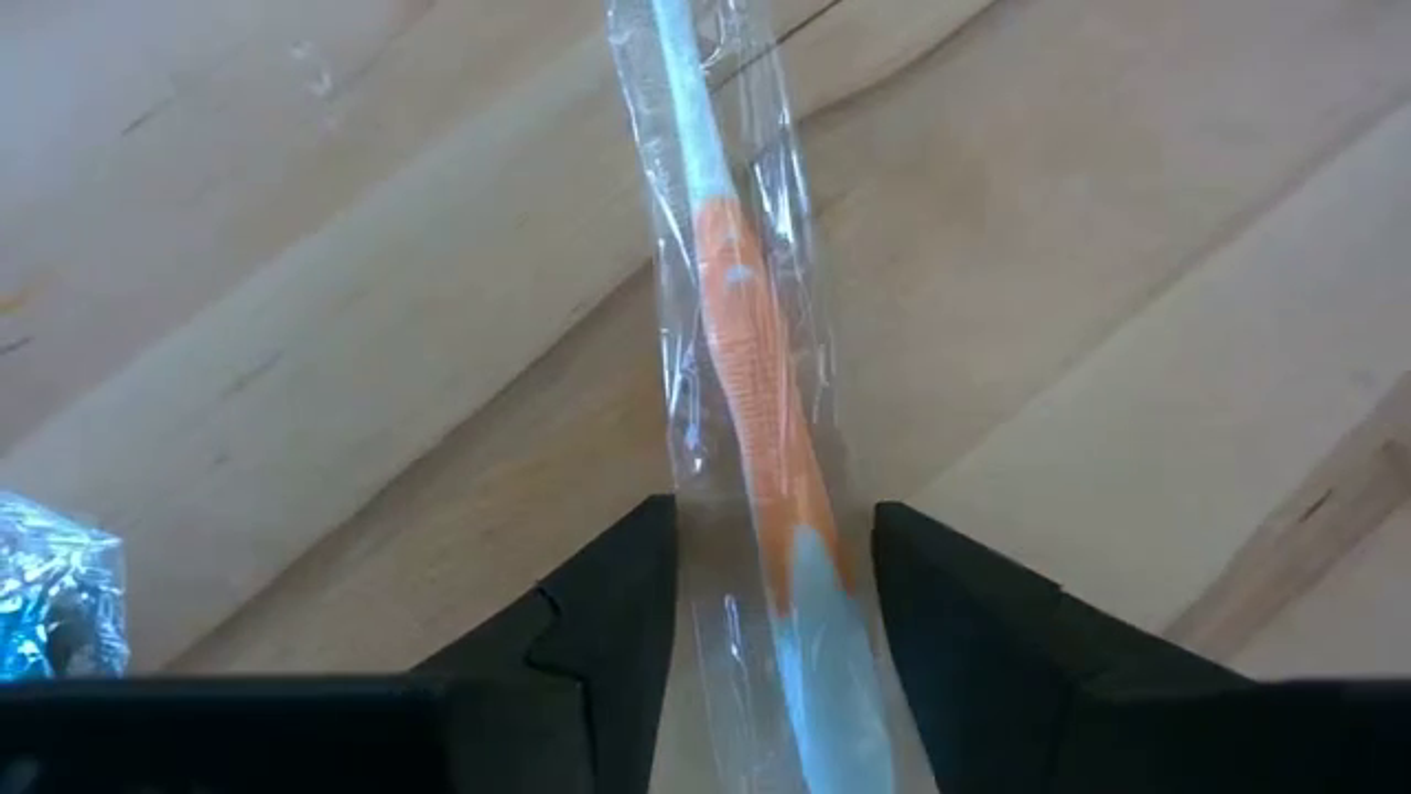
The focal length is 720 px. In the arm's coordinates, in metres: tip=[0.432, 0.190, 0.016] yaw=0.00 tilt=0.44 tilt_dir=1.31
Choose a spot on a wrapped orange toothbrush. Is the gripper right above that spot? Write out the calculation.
Wrapped orange toothbrush: pixel (746, 351)
Spot straight below the gripper: (777, 528)
Gap right in the image ~ -0.006 m
Gap up in the image ~ 0.025 m
Image right, in the arm's axes = (cos(yaw), sin(yaw)) = (cos(0.00), sin(0.00)) = (1.000, 0.000)
Image up, in the arm's axes = (-sin(yaw), cos(yaw)) = (0.000, 1.000)
Move = gap right * image right + gap up * image up = -0.006 * (1.000, 0.000) + 0.025 * (0.000, 1.000) = (-0.006, 0.025) m
New position = tip + move = (0.432, 0.190) + (-0.006, 0.025) = (0.426, 0.215) m
Length of the move = sqrt((-0.006)**2 + 0.025**2) = 0.026 m
Lined up (within 0.02 m)? 0.026 >= 0.02, so no
